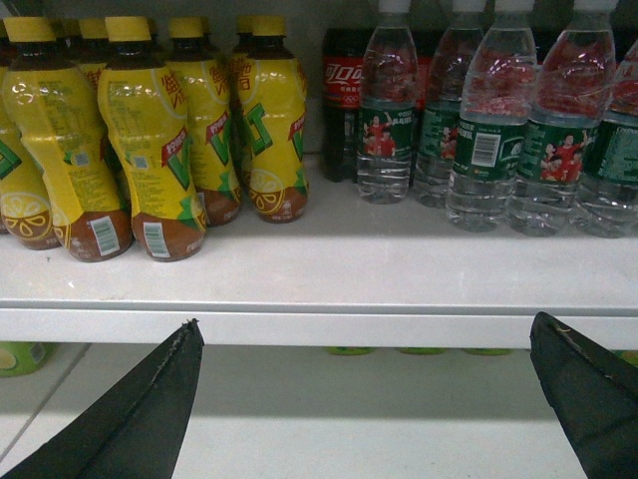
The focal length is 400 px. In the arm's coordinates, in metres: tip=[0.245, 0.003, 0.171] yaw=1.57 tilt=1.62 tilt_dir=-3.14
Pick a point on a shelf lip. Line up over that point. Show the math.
Shelf lip: pixel (319, 325)
Where the gripper would land: below the picture
Gap right in the picture ≈ -0.017 m
Gap up in the picture ≈ 0.185 m
Picture right, in the arm's axes = (cos(yaw), sin(yaw)) = (cos(1.57), sin(1.57)) = (0.001, 1.000)
Picture up, in the arm's axes = (-sin(yaw), cos(yaw)) = (-1.000, 0.001)
Move = gap right × picture right + gap up × picture up = -0.017 × (0.001, 1.000) + 0.185 × (-1.000, 0.001) = (-0.185, -0.017) m
Target = tip + move = (0.245, 0.003) + (-0.185, -0.017) = (0.060, -0.014) m
Distance to move = √((-0.185)² + (-0.017)²) = 0.186 m
Lined up already (within 0.02 m)? 0.186 ≥ 0.02, so no
